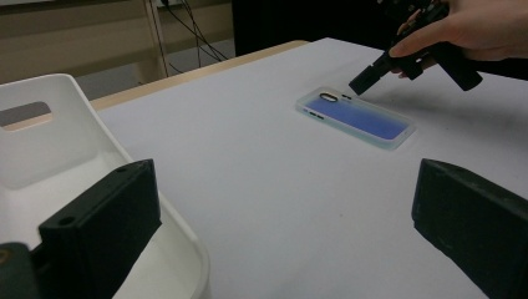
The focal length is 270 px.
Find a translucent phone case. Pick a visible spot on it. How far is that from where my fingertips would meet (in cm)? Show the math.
Where the fingertips would meet: at (286, 167), depth ≈ 11.4 cm
Translucent phone case: at (371, 122), depth ≈ 35.7 cm
Forward = object depth - fingertip depth = 35.7 - 11.4 = 24.3 cm
Right of the fingertips ≈ 13.4 cm
Down from the fingertips ≈ -4.3 cm
Distance = sqrt(forward^2 + right^2 + down^2) = sqrt(24.3^2 + 13.4^2 + (-4.3)^2) = 28.1 cm
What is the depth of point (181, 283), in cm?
18.4
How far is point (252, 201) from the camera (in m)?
0.249
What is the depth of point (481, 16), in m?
0.275
